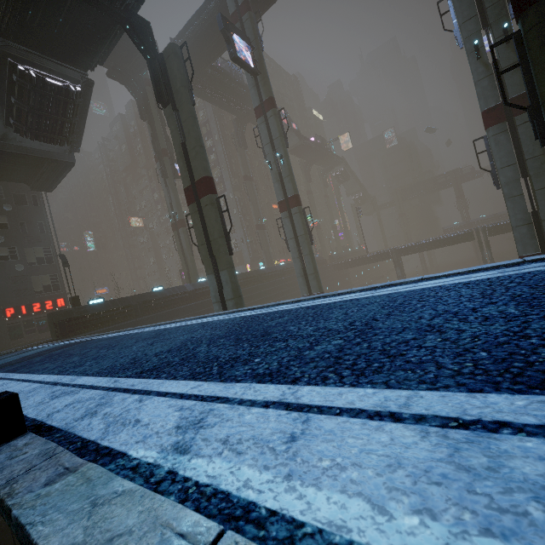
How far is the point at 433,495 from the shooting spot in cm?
71

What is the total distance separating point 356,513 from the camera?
737mm

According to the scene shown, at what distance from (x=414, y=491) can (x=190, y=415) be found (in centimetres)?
119

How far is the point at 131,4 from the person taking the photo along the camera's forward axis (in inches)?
596

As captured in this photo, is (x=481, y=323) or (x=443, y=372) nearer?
(x=443, y=372)

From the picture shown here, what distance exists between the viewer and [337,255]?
214ft

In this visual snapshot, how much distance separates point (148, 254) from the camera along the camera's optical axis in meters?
70.1

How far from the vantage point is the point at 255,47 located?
24.5 m

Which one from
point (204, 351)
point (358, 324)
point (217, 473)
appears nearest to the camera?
point (217, 473)

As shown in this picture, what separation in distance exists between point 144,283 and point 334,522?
83296 millimetres

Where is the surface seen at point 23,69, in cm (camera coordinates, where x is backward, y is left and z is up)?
(-1627, 1487, 1212)

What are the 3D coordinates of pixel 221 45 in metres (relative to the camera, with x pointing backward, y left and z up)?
(-33.00, 6.14, 27.48)

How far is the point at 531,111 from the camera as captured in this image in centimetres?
792

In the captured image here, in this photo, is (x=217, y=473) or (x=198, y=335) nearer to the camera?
(x=217, y=473)

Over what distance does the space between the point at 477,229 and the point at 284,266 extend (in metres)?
32.3

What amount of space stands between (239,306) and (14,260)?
24889 millimetres

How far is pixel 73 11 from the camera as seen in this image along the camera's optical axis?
1472 centimetres

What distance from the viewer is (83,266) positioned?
73000 mm

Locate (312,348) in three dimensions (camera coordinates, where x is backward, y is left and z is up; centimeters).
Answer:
(-220, -32, -62)

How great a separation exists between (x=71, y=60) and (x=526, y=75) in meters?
23.6

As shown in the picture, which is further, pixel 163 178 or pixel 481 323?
pixel 163 178

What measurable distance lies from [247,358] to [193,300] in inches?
1118

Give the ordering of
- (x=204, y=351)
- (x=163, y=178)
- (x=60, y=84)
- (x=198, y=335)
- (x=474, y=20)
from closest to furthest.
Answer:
(x=204, y=351)
(x=198, y=335)
(x=474, y=20)
(x=60, y=84)
(x=163, y=178)
